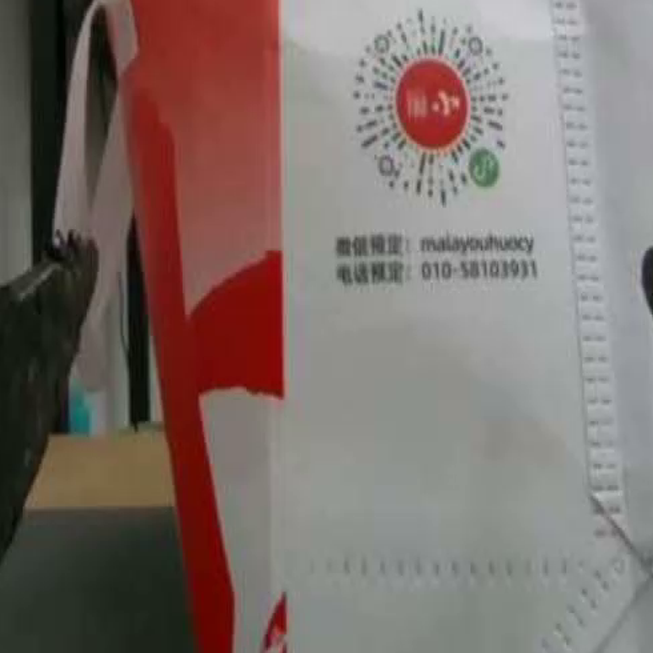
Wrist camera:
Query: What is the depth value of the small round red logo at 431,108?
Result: 191 mm
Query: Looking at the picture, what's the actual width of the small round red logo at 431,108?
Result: 21 mm
